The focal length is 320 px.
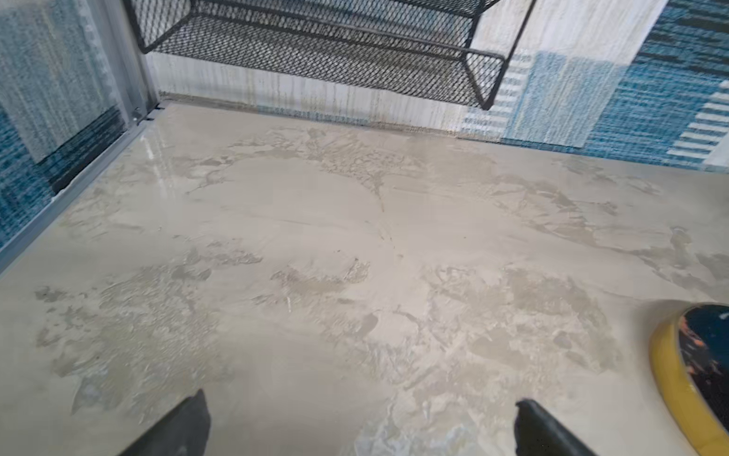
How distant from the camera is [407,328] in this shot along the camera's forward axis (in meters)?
0.215

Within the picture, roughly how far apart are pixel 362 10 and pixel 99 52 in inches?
12.06

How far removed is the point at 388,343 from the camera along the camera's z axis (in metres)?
0.205

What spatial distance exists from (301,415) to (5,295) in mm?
197

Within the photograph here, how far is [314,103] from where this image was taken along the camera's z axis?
434 mm

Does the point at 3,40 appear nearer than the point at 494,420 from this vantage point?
No

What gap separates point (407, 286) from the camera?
240 millimetres

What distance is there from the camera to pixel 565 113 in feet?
1.522

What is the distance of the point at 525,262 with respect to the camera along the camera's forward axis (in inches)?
10.97

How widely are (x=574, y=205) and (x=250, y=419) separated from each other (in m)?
0.371

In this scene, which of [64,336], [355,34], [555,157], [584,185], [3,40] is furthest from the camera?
[555,157]

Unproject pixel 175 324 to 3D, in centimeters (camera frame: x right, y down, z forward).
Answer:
(-11.8, 5.6, 19.3)

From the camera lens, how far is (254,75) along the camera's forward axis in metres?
0.411

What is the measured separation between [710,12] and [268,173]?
556 mm

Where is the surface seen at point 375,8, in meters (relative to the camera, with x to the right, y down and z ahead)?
(0.012, -0.228, 0.357)

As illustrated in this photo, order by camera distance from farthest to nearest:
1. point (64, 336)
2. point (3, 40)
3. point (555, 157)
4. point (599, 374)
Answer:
point (555, 157) → point (3, 40) → point (599, 374) → point (64, 336)

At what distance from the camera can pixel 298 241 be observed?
0.843ft

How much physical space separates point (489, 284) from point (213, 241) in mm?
220

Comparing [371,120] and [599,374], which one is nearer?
[599,374]

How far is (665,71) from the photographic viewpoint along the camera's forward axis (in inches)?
17.11

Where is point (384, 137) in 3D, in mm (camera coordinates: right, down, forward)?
(25, -107, 405)
